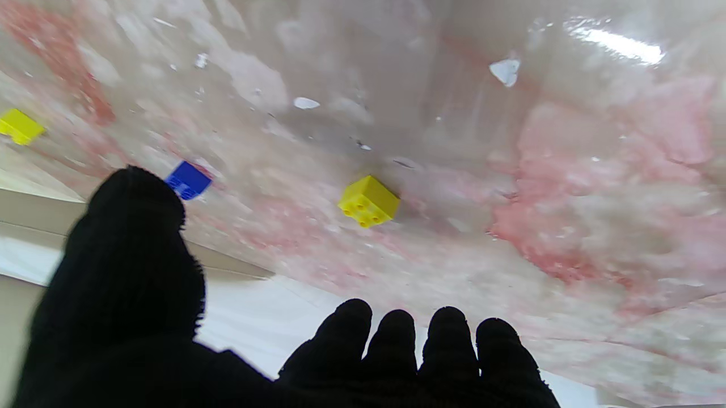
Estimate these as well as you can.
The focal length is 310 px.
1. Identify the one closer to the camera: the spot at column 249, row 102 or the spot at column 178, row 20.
spot at column 178, row 20
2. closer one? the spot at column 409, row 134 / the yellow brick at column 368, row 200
spot at column 409, row 134
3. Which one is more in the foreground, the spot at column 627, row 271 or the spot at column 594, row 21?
spot at column 594, row 21
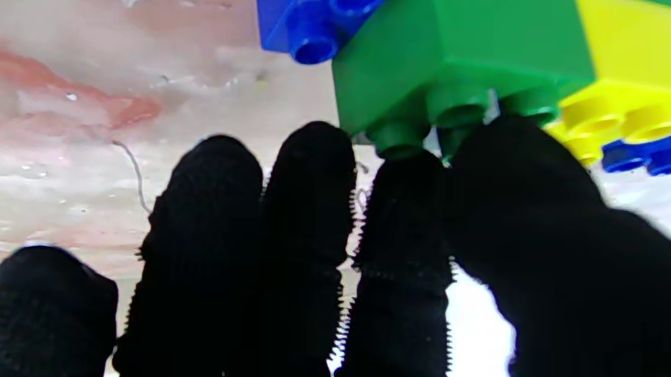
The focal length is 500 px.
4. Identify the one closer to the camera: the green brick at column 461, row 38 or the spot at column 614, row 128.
green brick at column 461, row 38
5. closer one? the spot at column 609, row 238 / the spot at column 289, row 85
spot at column 609, row 238
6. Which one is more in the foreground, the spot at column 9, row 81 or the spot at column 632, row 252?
spot at column 632, row 252
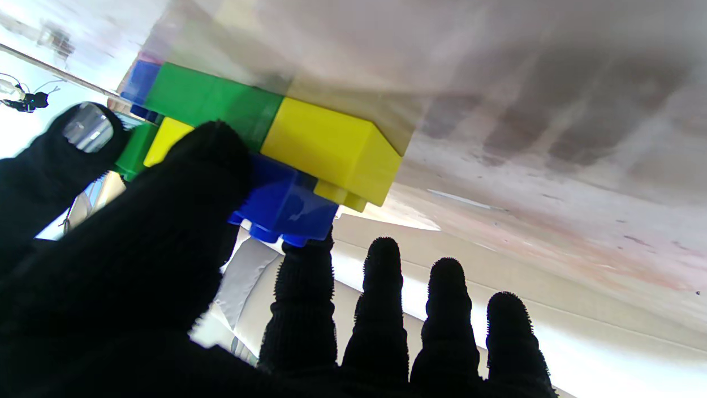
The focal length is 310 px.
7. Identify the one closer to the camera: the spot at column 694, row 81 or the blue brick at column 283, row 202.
spot at column 694, row 81
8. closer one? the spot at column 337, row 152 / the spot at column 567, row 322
spot at column 337, row 152
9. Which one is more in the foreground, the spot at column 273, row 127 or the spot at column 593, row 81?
spot at column 593, row 81
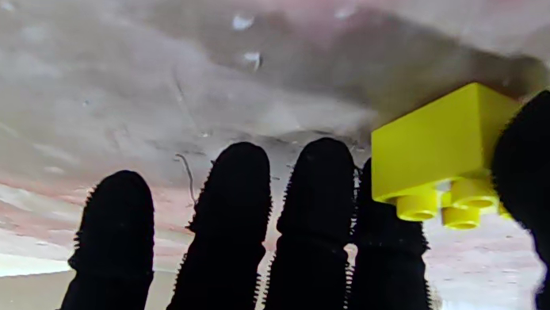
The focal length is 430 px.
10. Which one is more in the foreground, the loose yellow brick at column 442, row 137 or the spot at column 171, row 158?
loose yellow brick at column 442, row 137
